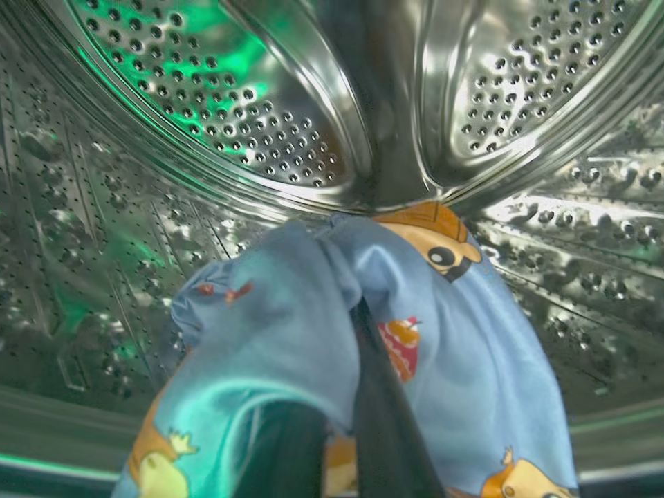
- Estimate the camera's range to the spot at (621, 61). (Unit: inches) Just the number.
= 8.9
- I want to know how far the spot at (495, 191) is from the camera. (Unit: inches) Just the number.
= 11.6
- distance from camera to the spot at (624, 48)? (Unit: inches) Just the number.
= 8.8
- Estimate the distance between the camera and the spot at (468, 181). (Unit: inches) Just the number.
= 11.7
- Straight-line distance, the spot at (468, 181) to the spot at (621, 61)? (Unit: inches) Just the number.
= 5.4
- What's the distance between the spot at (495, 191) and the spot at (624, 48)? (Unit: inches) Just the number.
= 5.4
